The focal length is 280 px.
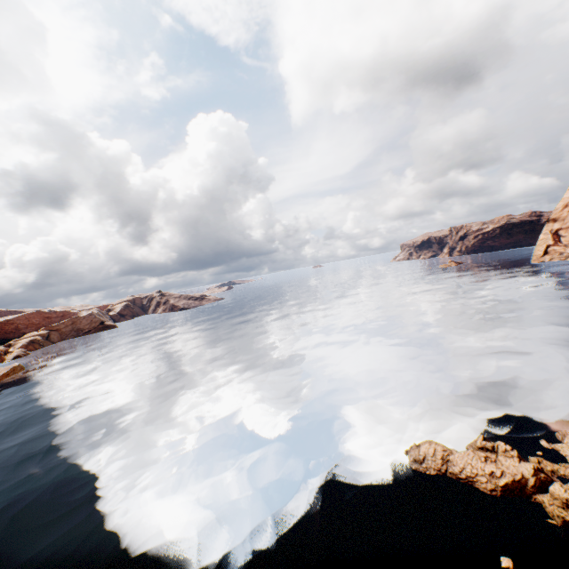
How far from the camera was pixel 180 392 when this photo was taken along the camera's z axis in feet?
105

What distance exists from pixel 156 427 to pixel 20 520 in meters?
9.43

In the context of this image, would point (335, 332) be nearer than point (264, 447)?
No

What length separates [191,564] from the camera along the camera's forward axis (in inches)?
487

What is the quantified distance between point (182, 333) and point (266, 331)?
25.3 meters

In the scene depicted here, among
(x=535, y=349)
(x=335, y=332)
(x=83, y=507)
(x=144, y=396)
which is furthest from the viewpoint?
(x=335, y=332)

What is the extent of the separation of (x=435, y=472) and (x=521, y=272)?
7214cm

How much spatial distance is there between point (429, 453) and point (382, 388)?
909cm

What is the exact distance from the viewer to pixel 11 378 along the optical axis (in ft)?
181

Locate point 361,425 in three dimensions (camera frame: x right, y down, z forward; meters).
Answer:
(5.39, 9.88, 19.94)

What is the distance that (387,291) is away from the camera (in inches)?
2990

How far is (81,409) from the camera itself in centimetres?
3259

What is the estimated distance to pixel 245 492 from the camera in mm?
15836

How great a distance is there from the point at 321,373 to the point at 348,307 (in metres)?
35.5

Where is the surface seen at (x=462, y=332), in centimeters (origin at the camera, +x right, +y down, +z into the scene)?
(2152, 585, 3434)

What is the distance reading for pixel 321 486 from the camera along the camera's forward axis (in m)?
15.3

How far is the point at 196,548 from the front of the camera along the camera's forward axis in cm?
1306

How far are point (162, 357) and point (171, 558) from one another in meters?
39.8

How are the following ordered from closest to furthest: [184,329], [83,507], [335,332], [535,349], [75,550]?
[75,550] < [83,507] < [535,349] < [335,332] < [184,329]

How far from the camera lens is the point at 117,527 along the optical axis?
1506 cm

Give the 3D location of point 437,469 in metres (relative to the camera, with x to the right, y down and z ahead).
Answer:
(7.95, 9.61, 14.75)

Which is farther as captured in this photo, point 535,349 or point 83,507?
point 535,349

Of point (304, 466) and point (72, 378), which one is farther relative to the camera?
point (72, 378)
